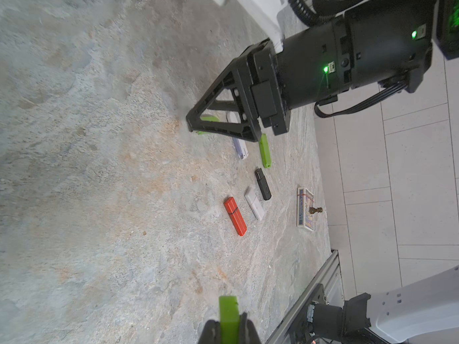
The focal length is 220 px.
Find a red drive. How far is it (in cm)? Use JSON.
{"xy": [231, 205], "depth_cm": 30.0}
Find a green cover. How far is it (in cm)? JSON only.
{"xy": [228, 306], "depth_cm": 9.8}
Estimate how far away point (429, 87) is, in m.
0.544
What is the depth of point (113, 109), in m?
0.191
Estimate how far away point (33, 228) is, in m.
0.143
